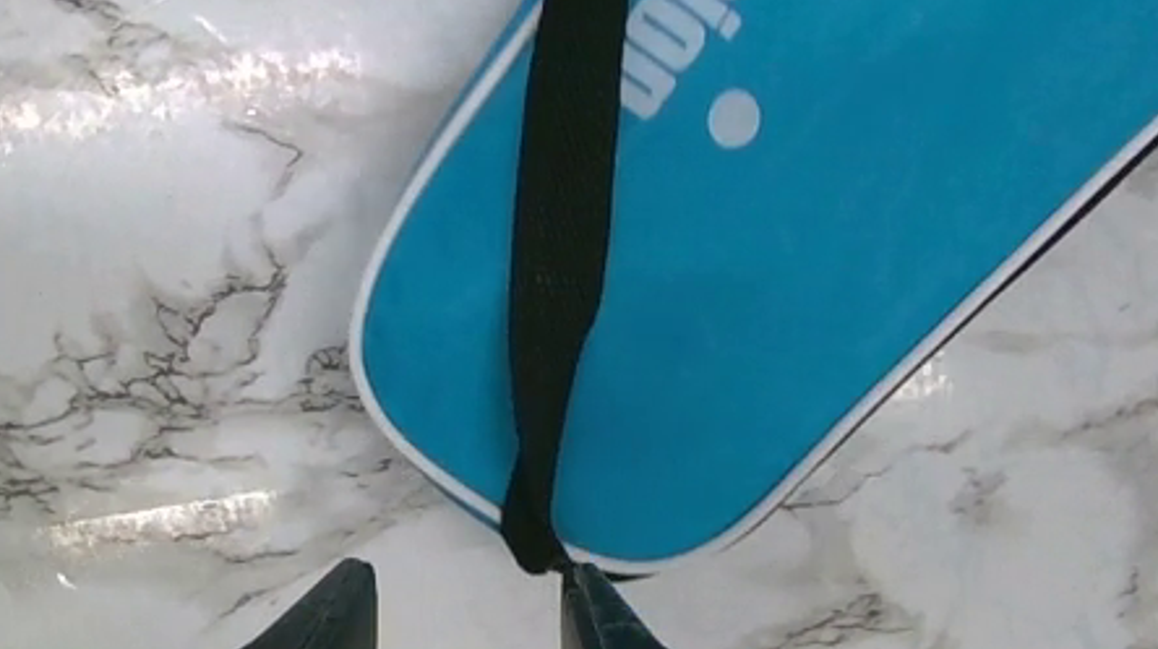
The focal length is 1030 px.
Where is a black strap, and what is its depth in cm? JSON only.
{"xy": [564, 204], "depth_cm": 21.8}
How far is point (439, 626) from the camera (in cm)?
26.5
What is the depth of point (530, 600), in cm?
26.5
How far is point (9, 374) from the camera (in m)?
0.236
